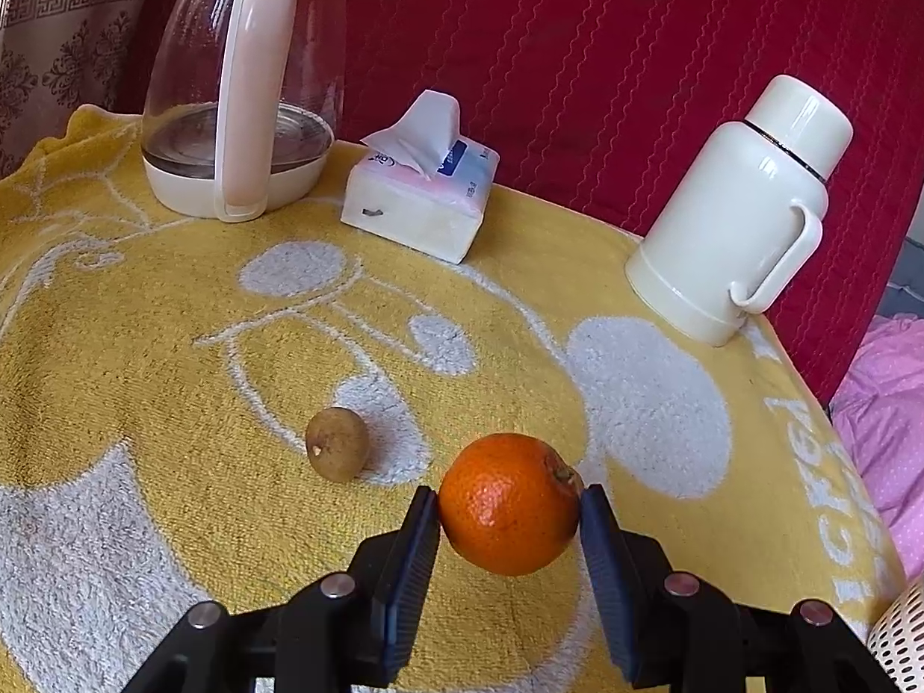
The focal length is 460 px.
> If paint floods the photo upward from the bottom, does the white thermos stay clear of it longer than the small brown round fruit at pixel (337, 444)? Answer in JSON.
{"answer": "yes"}
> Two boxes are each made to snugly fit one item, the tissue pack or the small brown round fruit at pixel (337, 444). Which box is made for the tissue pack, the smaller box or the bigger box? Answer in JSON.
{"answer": "the bigger box"}
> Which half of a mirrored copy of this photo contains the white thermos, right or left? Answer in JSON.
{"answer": "left"}
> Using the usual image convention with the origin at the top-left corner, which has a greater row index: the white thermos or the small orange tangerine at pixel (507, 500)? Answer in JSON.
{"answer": "the small orange tangerine"}
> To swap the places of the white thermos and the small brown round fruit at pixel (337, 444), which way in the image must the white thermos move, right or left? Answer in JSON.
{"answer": "left"}
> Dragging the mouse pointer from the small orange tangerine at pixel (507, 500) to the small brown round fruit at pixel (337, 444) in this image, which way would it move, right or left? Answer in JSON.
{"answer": "left"}
